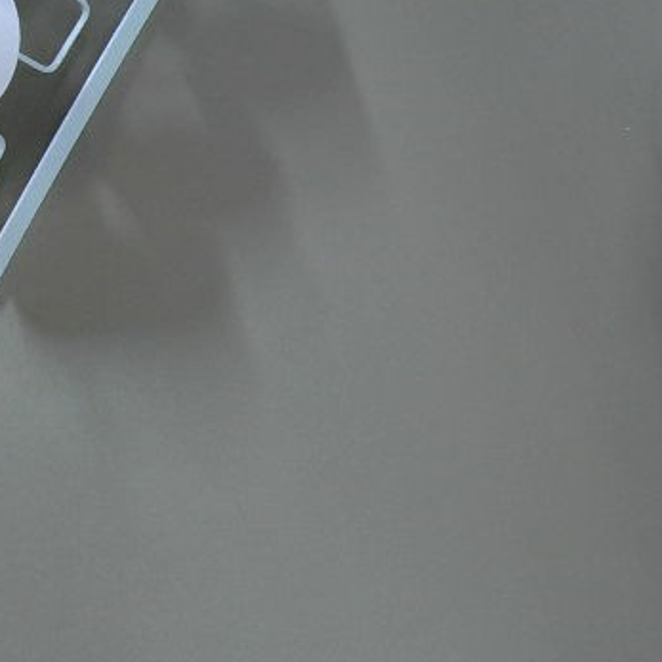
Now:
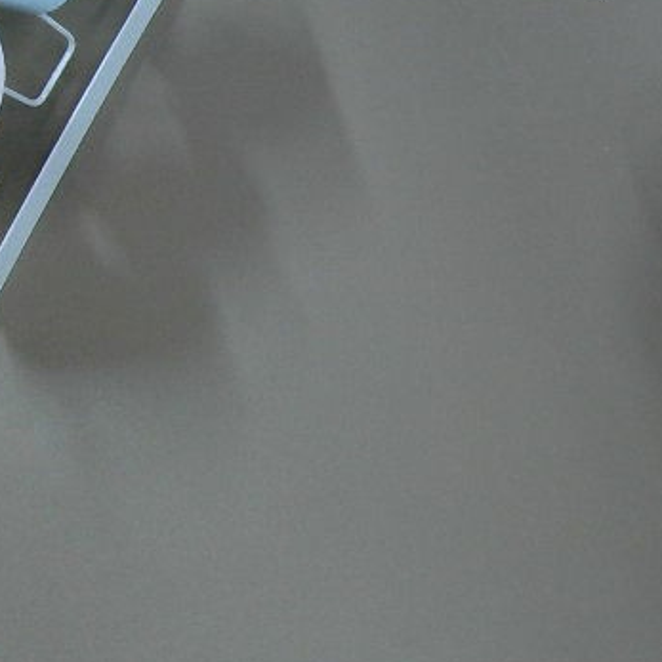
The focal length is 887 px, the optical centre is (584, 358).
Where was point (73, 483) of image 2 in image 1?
[82, 456]
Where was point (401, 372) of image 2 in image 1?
[416, 351]
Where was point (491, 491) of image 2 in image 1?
[504, 472]
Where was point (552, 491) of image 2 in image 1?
[566, 473]
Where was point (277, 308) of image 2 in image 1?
[291, 283]
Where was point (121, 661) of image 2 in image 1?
[128, 635]
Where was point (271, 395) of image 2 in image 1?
[284, 371]
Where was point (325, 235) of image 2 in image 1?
[341, 210]
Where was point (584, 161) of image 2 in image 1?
[605, 141]
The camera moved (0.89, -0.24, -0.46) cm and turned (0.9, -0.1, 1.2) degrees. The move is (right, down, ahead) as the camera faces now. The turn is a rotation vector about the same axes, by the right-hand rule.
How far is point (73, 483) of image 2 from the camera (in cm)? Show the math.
Match in image 1: (82, 456)
Lens distortion: small
Corrected for the turn = (82, 456) rotated by (-0.9, 0.1, -1.2) degrees = (85, 481)
Parallax in x = 85 - 73 = 12 px
Pixels from centre = 85 - 584 = -499 px
Depth = (focal length × move right - pixels from centre × move ahead) / parallax = (887 × 0.89 - (-499) × (-0.46)) / 12 = (789.43 - 229.54) / 12 = 559.89 / 12 = 46.7 cm
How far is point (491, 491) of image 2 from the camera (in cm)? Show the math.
Match in image 1: (504, 472)
Lens distortion: small
Corrected for the turn = (504, 472) rotated by (-0.9, 0.1, -1.2) degrees = (508, 488)
Parallax in x = 508 - 491 = 17 px
Pixels from centre = 508 - 584 = -76 px
Depth = (focal length × move right - pixels from centre × move ahead) / parallax = (887 × 0.89 - (-76) × (-0.46)) / 17 = (789.43 - 34.96) / 17 = 754.47 / 17 = 44.4 cm
